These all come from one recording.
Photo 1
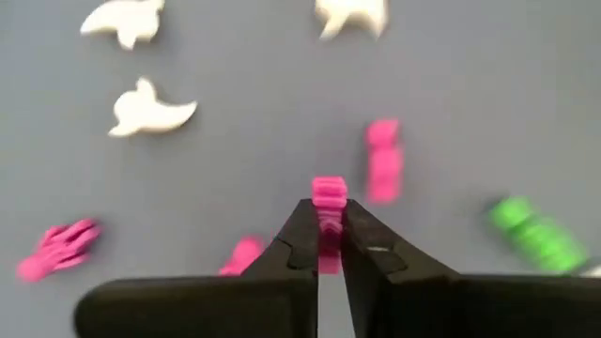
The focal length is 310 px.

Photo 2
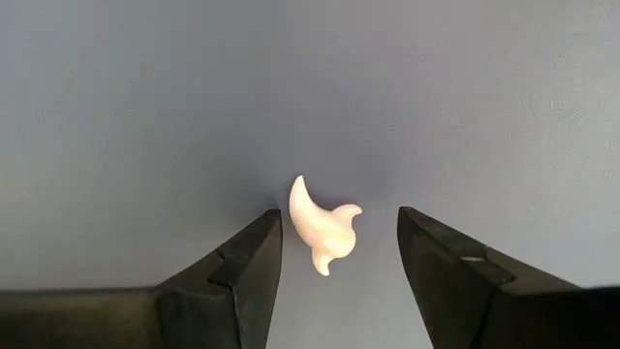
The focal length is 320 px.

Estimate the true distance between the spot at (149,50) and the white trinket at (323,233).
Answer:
2.9 inches
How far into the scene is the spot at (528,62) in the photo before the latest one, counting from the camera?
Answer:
5.5 inches
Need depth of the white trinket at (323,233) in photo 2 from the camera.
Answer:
4.3 inches
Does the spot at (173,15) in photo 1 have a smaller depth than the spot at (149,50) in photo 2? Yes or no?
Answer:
no
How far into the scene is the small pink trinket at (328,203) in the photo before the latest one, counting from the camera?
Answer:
3.9 inches
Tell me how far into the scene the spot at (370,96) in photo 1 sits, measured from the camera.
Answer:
5.5 inches
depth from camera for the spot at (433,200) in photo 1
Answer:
5.5 inches
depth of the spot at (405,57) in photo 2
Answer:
3.7 inches
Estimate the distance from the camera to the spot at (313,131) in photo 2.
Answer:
3.9 inches
